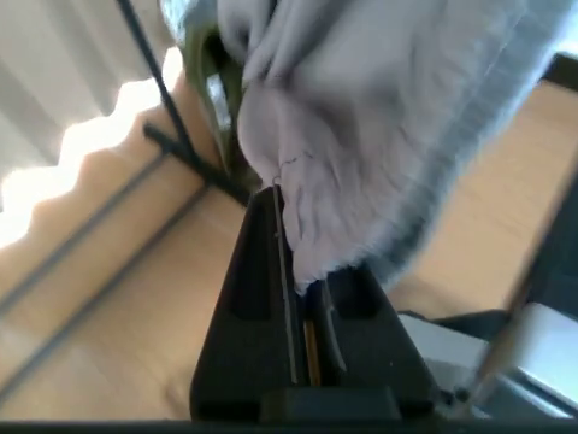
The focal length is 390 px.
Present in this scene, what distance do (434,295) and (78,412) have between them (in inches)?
28.24

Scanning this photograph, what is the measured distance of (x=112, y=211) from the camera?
2.914 ft

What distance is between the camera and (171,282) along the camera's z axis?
0.806 m

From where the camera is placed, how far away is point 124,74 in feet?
3.171

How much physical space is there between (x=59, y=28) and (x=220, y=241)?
22.21 inches

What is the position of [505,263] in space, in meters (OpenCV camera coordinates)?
(0.423, 0.091, 0.797)

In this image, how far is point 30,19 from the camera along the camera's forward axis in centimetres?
72.4

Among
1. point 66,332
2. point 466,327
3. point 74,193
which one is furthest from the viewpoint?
point 74,193

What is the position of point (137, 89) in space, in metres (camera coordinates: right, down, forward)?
(-0.409, -0.344, 1.017)

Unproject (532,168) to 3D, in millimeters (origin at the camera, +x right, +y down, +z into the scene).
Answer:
(535, -108, 896)

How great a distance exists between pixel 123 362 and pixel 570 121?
1120mm

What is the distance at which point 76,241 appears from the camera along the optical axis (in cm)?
85.7

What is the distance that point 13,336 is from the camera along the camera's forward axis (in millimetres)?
761

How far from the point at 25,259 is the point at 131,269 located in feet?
0.864

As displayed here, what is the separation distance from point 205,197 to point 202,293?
0.755 ft

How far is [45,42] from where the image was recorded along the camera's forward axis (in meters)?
0.767

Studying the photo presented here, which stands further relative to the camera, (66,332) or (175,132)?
(175,132)

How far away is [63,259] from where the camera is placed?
0.836 metres

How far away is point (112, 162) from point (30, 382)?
0.527 m

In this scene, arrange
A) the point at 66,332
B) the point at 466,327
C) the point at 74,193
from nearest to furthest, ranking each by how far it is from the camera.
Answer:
the point at 466,327 → the point at 66,332 → the point at 74,193

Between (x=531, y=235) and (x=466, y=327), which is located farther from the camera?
(x=531, y=235)

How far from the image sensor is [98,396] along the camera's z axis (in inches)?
27.79

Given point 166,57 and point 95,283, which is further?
point 166,57
